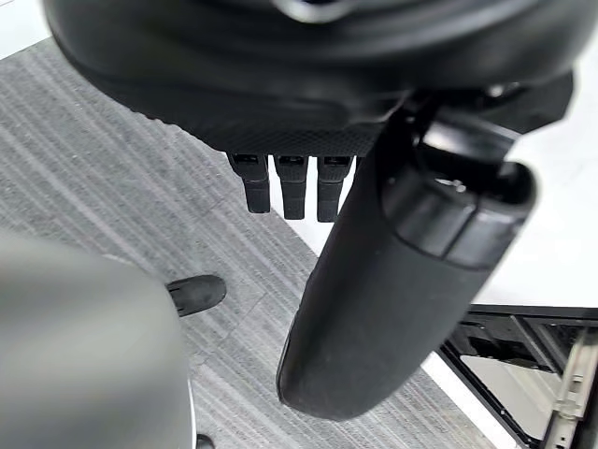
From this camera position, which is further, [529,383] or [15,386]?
[529,383]

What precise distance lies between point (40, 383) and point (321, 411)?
0.418 ft

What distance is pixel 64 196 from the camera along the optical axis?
49.8cm

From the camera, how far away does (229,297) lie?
22.77 inches

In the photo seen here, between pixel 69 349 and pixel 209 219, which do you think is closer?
pixel 69 349

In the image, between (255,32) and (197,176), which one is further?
(197,176)

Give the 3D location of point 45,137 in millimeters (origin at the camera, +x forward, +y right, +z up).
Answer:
(497, -480, 178)

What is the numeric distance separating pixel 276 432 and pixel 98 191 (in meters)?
0.585

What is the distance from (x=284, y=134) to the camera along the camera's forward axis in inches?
2.78

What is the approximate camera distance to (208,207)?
0.591 meters

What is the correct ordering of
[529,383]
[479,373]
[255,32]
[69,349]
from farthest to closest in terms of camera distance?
[479,373], [529,383], [69,349], [255,32]

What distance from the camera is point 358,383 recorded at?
0.060 m

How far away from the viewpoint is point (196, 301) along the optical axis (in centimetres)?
53.3

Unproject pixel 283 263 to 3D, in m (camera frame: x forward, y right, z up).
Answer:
(0.636, -0.065, -0.059)

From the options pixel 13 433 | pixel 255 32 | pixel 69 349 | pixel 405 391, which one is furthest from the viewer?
pixel 405 391

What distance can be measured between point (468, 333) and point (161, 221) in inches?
24.44

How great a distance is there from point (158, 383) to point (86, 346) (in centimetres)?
4.1

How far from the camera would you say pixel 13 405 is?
0.341ft

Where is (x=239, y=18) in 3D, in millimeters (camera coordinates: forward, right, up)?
(35, -9, 28)

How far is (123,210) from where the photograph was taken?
1.738ft

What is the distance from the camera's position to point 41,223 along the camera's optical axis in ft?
1.573

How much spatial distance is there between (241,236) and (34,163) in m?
0.380

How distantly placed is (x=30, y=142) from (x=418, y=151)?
2.289ft
